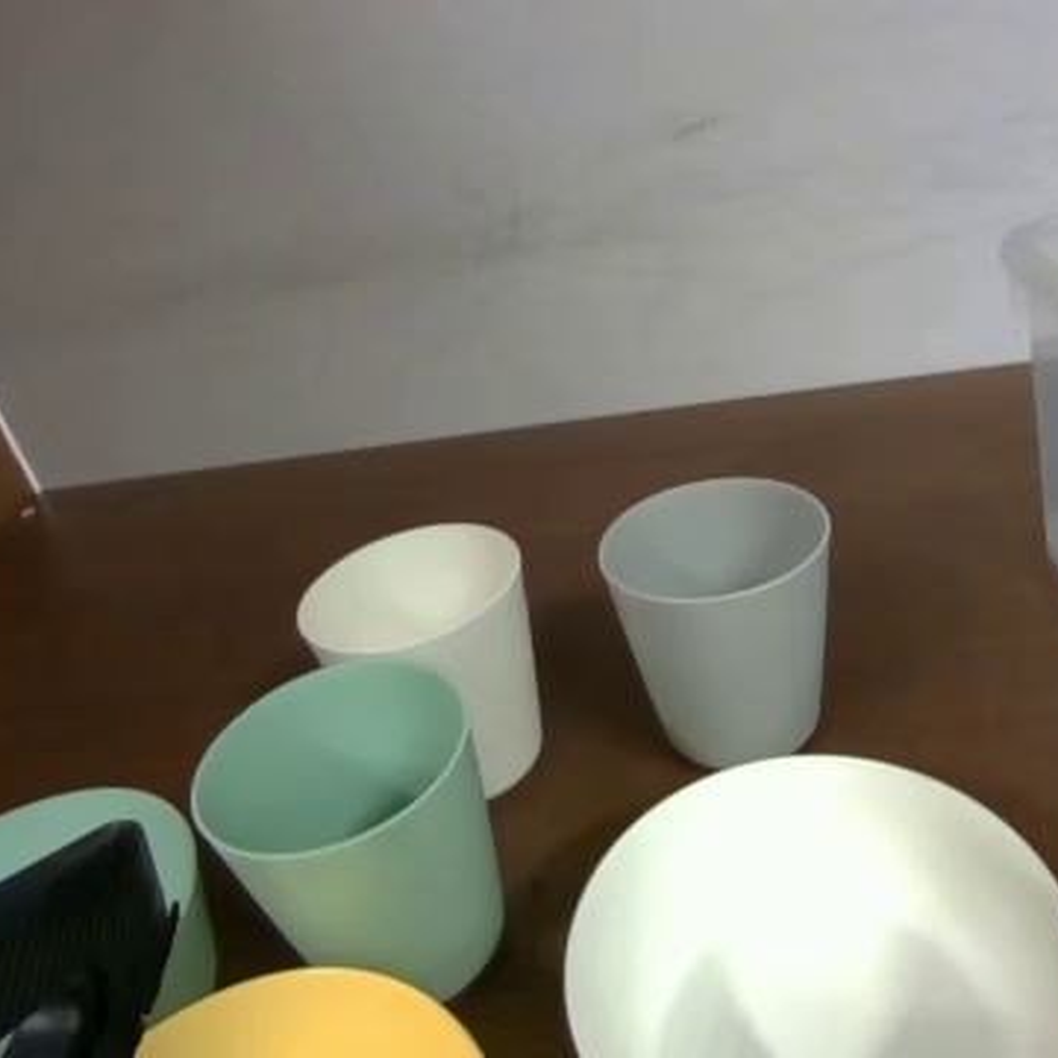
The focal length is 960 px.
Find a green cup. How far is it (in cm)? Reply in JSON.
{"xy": [342, 809], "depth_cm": 30.6}
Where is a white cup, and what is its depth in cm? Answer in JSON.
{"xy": [421, 601], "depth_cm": 36.8}
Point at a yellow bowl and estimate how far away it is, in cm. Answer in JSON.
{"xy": [321, 1012], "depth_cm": 23.9}
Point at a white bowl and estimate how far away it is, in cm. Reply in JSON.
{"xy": [818, 921], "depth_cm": 27.6}
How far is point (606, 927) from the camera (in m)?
0.25
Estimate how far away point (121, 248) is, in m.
0.62
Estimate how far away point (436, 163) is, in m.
0.57
